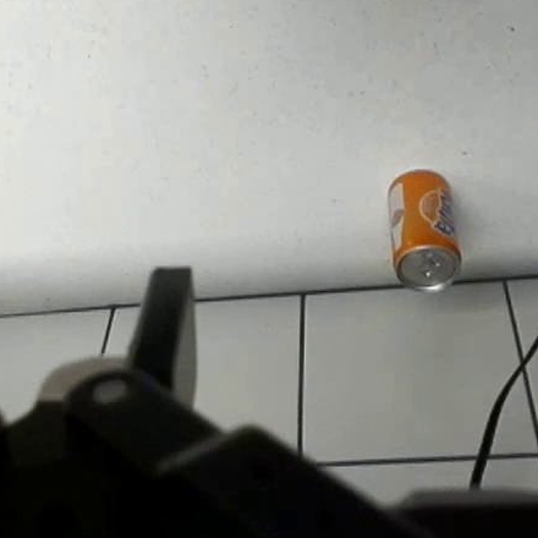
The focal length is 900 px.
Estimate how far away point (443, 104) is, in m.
0.746
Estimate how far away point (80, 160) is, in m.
0.815
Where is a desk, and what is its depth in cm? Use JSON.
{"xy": [87, 71], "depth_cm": 75.5}
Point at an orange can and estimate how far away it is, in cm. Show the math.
Pixel: (422, 221)
Opposite edges: (421, 170), (428, 290)
Size in the image = sqrt((428 - 421)**2 + (290 - 170)**2) = 120 px
Physical size ~ 10.6 cm
Depth = focal length * physical size / size in the image = 900 * 10.6 / 120 = 79.5 cm
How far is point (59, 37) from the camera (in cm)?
73.7
